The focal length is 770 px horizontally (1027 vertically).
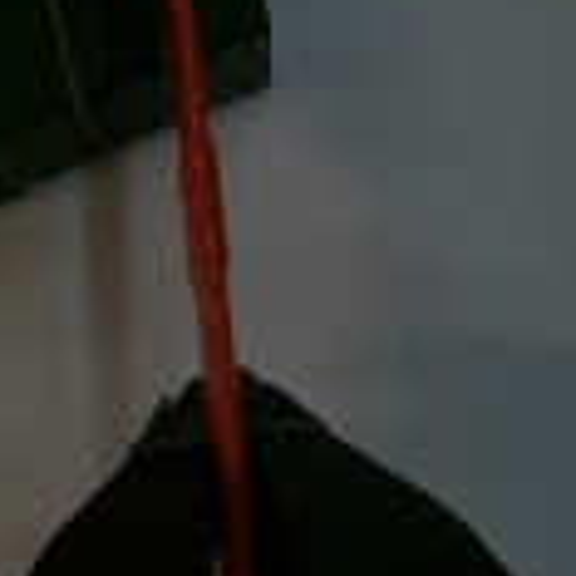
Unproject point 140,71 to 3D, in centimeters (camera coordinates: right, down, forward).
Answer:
(-3.2, -3.5, 16.7)

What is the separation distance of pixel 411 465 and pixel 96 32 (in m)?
0.113

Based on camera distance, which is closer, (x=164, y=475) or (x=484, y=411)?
(x=164, y=475)

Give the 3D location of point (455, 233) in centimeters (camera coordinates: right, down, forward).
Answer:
(4.3, -1.0, 21.0)

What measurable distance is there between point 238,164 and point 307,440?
10.8 cm

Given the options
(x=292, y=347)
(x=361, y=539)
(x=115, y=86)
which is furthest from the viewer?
(x=292, y=347)

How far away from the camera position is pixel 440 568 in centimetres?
8.1

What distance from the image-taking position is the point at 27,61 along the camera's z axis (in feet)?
0.535

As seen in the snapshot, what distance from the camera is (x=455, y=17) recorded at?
21.4 cm

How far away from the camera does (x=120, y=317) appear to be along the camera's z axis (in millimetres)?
203

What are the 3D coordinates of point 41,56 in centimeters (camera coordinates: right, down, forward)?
(-5.4, -3.8, 16.4)

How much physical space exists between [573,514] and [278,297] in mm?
87

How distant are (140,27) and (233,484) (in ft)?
0.301

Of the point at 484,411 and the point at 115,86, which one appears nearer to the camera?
the point at 115,86

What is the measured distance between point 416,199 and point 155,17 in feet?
0.263

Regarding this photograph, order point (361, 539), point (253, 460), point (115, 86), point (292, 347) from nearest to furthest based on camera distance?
1. point (361, 539)
2. point (253, 460)
3. point (115, 86)
4. point (292, 347)

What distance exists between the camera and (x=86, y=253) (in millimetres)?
203

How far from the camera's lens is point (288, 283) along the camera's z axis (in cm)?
20.7

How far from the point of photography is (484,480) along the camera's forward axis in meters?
0.206

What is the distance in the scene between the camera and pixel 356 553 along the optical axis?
84 mm

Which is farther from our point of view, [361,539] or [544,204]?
[544,204]

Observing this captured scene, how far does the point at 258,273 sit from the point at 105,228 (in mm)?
42

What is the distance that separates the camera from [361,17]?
213 mm
